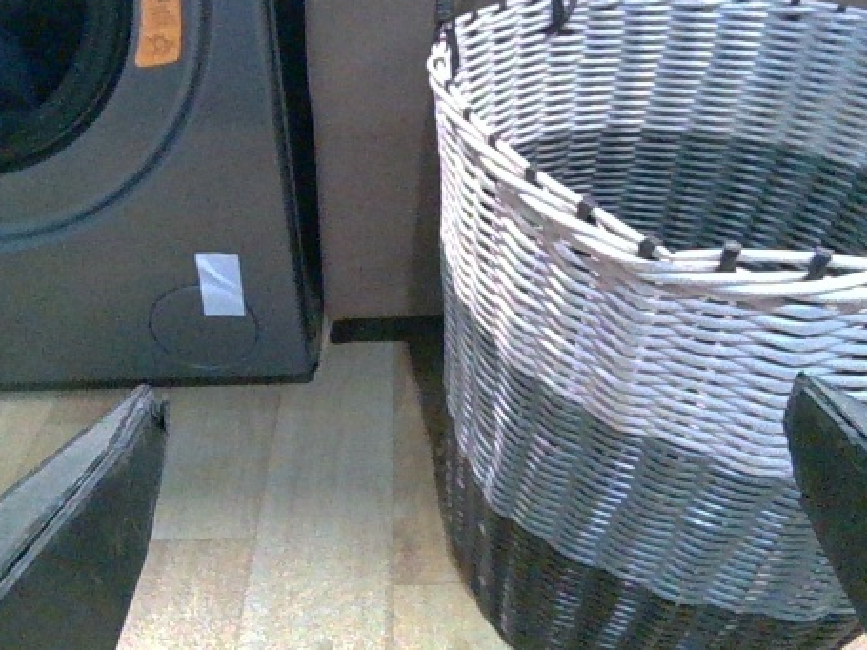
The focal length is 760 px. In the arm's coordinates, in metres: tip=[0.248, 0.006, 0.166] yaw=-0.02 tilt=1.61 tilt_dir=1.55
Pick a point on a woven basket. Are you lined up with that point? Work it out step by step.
Woven basket: at (698, 336)
Where the gripper would land if lowered vertically: below the image
Gap right in the image ≈ 0.121 m
Gap up in the image ≈ 0.193 m
Image right, in the arm's axes = (cos(yaw), sin(yaw)) = (cos(-0.02), sin(-0.02)) = (1.000, -0.020)
Image up, in the arm's axes = (-sin(yaw), cos(yaw)) = (0.020, 1.000)
Move = gap right × image right + gap up × image up = 0.121 × (1.000, -0.020) + 0.193 × (0.020, 1.000) = (0.125, 0.191) m
Goal = tip + move = (0.248, 0.006) + (0.125, 0.191) = (0.373, 0.197) m
Distance to move = √(0.125² + 0.191²) = 0.228 m
Lined up (within 0.02 m)? 0.228 ≥ 0.02, so no
